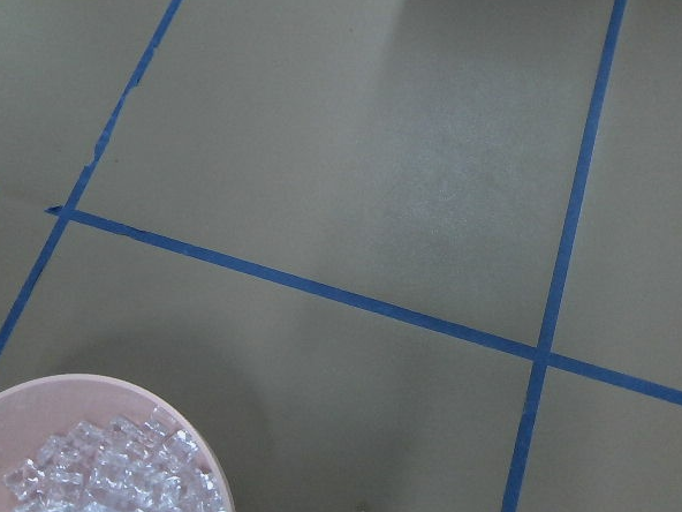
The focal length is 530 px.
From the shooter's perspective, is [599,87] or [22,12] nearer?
[599,87]

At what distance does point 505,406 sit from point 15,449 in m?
0.337

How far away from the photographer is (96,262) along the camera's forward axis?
0.437 m

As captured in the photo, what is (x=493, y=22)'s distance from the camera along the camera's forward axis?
0.489 m

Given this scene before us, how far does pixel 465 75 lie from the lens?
473mm

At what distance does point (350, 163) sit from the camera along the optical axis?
453 millimetres

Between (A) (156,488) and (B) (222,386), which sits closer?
(A) (156,488)

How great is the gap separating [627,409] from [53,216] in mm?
477

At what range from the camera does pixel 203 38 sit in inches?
19.74

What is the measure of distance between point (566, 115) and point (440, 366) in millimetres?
240

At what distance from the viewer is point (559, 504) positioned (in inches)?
14.31

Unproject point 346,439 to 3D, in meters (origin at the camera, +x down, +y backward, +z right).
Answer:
(0.133, -0.384, 0.004)

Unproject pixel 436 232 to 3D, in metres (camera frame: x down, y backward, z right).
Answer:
(-0.019, -0.429, 0.076)

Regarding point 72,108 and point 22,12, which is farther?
point 22,12

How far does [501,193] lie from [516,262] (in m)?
0.060

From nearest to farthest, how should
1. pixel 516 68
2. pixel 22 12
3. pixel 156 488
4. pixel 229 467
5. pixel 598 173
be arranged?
pixel 156 488 < pixel 229 467 < pixel 598 173 < pixel 516 68 < pixel 22 12

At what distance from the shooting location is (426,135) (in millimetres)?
457

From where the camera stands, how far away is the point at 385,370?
398mm

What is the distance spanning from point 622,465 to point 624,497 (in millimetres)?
21

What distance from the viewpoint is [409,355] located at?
400 mm

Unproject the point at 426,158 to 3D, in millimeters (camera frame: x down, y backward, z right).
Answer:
(-82, -450, 72)

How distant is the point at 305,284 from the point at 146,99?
0.752 ft

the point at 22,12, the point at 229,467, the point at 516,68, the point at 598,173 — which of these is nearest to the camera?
the point at 229,467
